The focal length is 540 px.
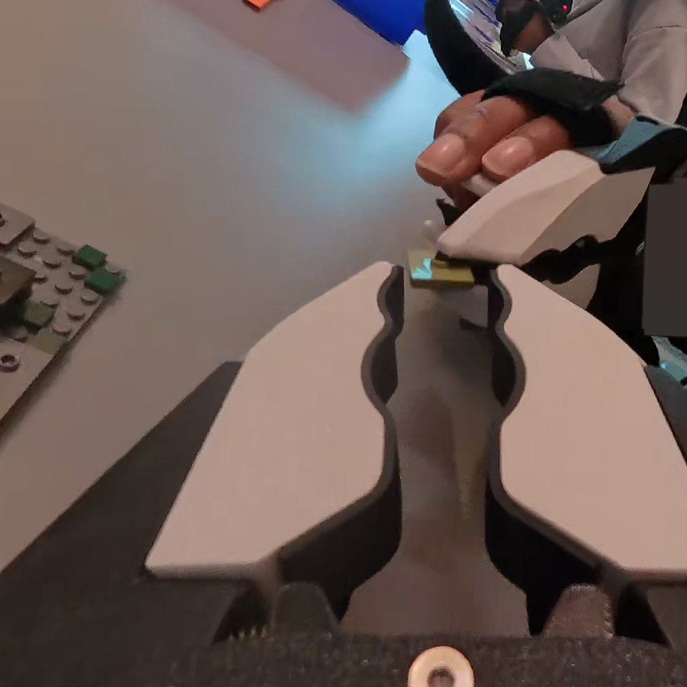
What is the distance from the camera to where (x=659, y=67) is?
820 millimetres

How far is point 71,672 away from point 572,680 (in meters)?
0.05

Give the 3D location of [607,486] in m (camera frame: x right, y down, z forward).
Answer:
(0.036, 0.019, 0.068)

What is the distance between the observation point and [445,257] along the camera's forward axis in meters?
0.14

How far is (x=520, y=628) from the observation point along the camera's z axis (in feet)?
0.68

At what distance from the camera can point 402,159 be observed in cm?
40.8

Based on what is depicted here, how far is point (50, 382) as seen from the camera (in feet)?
0.62

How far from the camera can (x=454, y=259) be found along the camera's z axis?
0.461 ft

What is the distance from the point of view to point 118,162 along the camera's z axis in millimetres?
261

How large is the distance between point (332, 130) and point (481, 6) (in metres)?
0.93

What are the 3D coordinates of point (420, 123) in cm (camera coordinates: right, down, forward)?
(7.3, -20.1, 47.3)

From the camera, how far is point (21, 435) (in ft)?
0.58

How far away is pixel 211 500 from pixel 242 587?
1.3 cm

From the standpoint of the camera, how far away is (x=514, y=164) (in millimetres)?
156

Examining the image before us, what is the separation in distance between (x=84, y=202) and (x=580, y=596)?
0.23m

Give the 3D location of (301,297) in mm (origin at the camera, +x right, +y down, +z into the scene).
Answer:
(-16, -23, 263)
